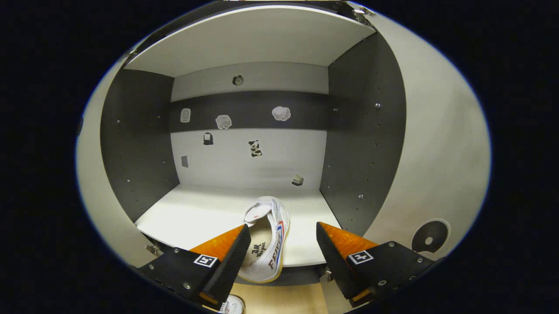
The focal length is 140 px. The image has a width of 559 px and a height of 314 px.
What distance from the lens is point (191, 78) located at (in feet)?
0.999

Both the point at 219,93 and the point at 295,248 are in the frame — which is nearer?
the point at 295,248

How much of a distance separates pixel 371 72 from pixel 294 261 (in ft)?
1.192

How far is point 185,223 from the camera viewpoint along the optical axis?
9.42 inches

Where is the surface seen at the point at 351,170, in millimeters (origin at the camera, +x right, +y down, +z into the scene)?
(138, 22, 244)

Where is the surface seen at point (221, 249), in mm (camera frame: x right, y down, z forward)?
(-49, 85, 87)

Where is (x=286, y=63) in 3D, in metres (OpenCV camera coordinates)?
(0.019, -0.322, 0.315)

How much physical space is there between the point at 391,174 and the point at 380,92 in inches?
4.89

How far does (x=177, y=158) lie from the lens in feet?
1.284

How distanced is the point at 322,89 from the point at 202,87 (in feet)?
1.177

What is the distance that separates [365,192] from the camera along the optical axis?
0.616 feet

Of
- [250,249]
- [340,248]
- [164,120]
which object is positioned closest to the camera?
[340,248]

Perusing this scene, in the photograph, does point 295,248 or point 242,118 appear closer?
point 295,248

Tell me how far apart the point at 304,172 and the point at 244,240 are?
33.7 cm

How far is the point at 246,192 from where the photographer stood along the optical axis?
1.397ft

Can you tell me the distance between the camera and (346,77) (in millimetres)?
224

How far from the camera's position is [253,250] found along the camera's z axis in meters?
0.200

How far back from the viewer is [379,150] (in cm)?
15.6

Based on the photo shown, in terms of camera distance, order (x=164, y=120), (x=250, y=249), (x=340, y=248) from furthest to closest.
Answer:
1. (x=164, y=120)
2. (x=250, y=249)
3. (x=340, y=248)

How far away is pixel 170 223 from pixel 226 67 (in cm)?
50.4

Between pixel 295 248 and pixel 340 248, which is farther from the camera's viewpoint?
pixel 295 248

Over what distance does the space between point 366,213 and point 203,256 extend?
0.719 ft

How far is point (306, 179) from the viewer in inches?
17.48
